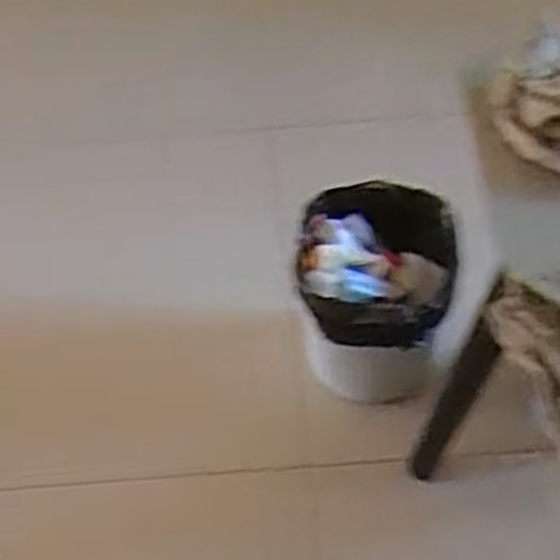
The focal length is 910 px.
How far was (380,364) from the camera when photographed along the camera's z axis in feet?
4.850

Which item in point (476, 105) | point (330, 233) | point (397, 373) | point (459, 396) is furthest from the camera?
point (397, 373)

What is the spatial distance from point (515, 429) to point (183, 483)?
491 millimetres

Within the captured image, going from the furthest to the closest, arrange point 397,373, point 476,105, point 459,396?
1. point 397,373
2. point 459,396
3. point 476,105

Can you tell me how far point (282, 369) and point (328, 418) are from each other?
0.389ft

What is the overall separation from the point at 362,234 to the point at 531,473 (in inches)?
16.45

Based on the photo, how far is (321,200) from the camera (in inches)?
52.80

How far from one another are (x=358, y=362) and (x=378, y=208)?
0.271 m

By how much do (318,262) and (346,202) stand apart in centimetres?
13.0

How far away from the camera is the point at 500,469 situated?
132.4cm

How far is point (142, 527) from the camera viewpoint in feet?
4.359

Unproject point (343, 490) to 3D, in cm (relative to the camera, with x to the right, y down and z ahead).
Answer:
(9.4, 31.1, 133.5)

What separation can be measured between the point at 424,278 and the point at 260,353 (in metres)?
0.329

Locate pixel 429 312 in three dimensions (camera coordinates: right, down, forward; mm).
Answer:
(199, 45, 1229)

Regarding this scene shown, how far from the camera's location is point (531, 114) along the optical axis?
72.6 cm

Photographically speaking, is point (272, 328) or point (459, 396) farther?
point (272, 328)

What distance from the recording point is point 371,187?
1.338 m

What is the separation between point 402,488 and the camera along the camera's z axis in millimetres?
1319

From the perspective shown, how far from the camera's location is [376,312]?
1235 mm

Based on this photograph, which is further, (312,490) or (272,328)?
(272,328)

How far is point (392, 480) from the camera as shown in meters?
1.329

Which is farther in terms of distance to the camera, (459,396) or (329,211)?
(329,211)

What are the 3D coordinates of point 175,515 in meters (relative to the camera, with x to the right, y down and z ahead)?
(-0.155, 0.351, 1.329)
